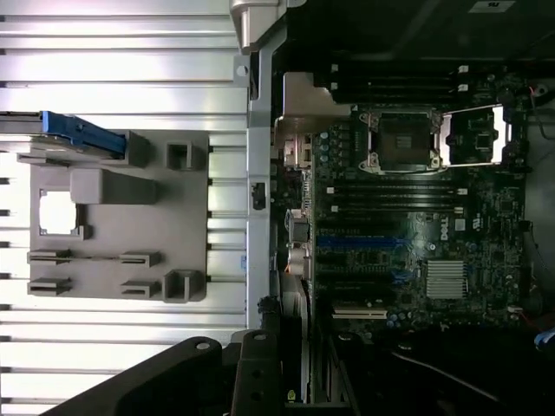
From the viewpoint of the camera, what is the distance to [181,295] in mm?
387

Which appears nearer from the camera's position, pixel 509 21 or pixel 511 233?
pixel 509 21

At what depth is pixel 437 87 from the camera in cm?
38.7

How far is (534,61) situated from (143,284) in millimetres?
515

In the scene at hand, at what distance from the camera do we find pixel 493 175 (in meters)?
0.392

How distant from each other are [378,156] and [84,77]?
1.217ft

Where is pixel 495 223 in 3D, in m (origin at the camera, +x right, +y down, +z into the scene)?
(0.252, 0.013, 0.390)

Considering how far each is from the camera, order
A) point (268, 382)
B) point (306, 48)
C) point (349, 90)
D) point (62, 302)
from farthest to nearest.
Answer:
point (62, 302)
point (349, 90)
point (306, 48)
point (268, 382)

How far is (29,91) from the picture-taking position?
42.3 centimetres

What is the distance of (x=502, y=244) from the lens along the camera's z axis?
39.3 centimetres

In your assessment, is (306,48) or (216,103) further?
(216,103)

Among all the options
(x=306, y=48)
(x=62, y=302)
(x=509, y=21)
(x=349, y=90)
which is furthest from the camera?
(x=62, y=302)

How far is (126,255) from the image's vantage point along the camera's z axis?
0.390 meters

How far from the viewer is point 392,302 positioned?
1.304ft

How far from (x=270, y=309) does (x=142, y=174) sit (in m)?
0.327

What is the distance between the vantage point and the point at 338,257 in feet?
1.304

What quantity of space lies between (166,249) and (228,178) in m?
0.115

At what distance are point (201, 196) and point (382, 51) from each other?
0.864 feet

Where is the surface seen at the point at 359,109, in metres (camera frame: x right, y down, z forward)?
(0.095, -0.118, 0.391)

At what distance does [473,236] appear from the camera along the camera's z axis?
39.4cm

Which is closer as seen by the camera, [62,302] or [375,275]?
[375,275]

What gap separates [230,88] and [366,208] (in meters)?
0.216

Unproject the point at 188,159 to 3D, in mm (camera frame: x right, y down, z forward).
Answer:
(-96, -57, 372)
